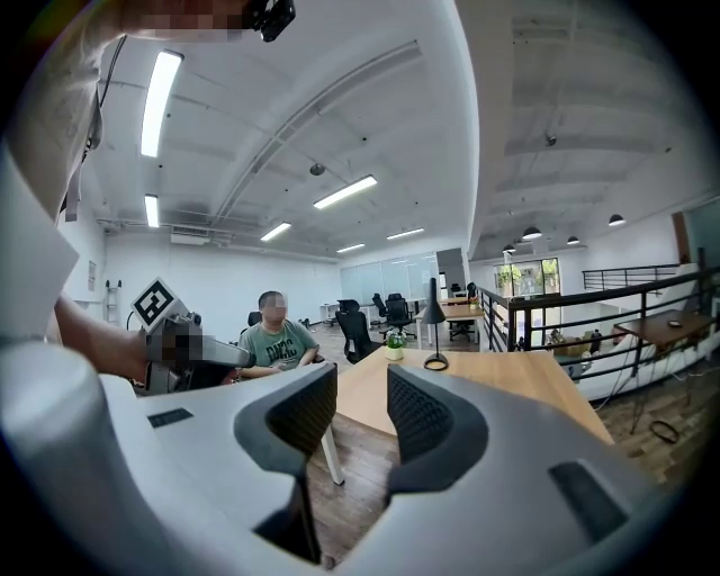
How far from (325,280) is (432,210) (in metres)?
4.832

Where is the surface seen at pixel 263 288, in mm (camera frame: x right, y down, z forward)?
(-3218, 117, 5102)

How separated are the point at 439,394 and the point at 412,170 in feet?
13.661

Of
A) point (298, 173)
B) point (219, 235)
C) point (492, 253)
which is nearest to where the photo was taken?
point (298, 173)

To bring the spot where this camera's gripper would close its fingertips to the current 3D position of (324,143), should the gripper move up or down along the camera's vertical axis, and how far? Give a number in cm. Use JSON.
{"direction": "up", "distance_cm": 240.2}

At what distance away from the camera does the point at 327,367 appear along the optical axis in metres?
0.093

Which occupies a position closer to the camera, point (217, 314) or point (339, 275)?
point (217, 314)

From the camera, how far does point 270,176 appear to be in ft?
9.248

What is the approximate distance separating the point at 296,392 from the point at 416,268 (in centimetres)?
631.3

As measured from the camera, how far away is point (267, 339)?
1.139m

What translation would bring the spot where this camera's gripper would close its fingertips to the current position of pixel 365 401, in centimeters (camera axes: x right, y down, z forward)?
(2.2, 46.4, 56.0)

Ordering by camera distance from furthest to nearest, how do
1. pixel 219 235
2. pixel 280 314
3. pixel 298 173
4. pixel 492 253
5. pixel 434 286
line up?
pixel 492 253 > pixel 219 235 > pixel 298 173 > pixel 280 314 > pixel 434 286

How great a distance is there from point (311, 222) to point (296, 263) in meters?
1.812

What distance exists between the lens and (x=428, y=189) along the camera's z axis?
12.842ft

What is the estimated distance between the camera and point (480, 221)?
7.874 ft

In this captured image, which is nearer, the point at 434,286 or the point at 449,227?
the point at 434,286

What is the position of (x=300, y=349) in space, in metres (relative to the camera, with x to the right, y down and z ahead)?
(-0.494, 0.523, 1.281)

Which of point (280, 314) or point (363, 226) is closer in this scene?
point (280, 314)

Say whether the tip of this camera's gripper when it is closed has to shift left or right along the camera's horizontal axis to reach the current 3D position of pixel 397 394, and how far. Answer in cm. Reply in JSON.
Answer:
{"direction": "right", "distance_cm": 2.7}

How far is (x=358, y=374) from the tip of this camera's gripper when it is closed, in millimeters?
963

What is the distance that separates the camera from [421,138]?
2.297 m

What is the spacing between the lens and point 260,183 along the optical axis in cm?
297.8

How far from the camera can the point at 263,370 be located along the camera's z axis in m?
0.998

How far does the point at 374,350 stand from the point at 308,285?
5099mm

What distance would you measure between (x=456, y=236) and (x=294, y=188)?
17.301ft

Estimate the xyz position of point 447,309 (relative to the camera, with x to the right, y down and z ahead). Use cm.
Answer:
(146.9, 43.0, 271.4)

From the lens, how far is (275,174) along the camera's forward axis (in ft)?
9.292
